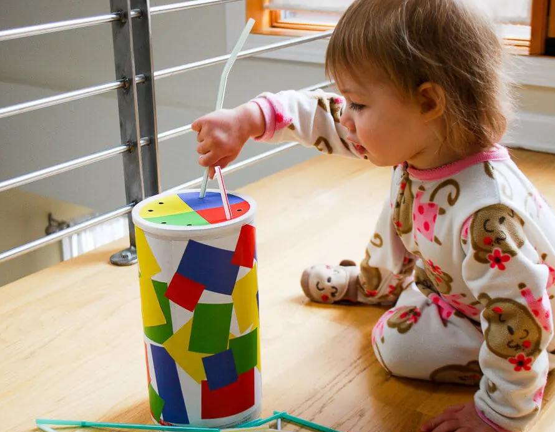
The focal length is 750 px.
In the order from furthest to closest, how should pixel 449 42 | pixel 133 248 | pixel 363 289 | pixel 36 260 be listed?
pixel 36 260 > pixel 133 248 > pixel 363 289 > pixel 449 42

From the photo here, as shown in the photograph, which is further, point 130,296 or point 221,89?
point 130,296

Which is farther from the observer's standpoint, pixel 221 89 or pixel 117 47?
pixel 117 47

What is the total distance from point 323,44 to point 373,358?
1.60m

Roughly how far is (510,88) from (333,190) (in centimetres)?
90

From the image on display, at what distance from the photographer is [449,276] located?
3.23ft

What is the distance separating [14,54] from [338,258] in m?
2.36

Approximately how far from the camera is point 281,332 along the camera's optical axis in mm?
1199

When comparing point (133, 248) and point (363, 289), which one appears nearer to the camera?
point (363, 289)

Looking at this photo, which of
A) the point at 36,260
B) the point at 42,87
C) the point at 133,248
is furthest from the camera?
the point at 36,260

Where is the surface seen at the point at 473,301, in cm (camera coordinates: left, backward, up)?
(-26, -100, -11)

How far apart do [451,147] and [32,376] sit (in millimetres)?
674

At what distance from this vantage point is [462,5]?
87 cm

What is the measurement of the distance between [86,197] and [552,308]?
2.59 metres

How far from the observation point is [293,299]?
4.27ft

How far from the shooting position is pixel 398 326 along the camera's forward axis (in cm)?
106

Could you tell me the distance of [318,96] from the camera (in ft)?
3.65

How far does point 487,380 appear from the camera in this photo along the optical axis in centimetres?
92

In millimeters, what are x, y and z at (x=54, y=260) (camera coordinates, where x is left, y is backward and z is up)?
(1156, -3871, -232)

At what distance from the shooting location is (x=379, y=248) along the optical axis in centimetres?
118

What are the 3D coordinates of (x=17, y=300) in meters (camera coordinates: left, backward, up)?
(0.46, -1.31, -0.15)

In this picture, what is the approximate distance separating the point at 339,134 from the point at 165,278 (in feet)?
1.29

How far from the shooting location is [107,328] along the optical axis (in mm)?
1217
